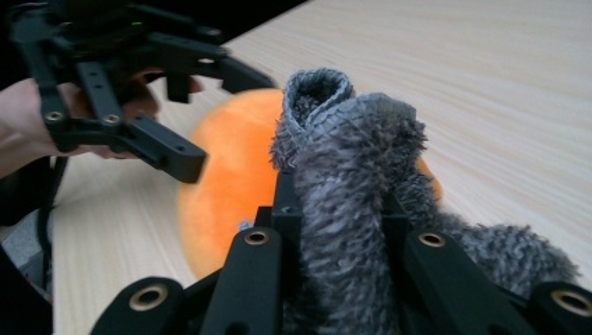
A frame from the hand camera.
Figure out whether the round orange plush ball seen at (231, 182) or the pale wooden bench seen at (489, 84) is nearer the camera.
The round orange plush ball is closer.
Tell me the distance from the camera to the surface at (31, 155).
It's 23.0 centimetres away.
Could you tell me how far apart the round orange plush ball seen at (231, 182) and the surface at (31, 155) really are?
About 21.1 centimetres.
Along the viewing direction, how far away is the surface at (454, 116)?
That's 25.3 centimetres.
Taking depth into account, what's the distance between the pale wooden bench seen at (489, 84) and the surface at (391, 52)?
Straight line: 12.2 centimetres.
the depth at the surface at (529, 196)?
Estimated at 18.6 centimetres.
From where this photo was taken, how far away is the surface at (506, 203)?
Depth: 18.6 centimetres.
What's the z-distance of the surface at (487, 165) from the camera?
Roughly 20.9 centimetres from the viewpoint.
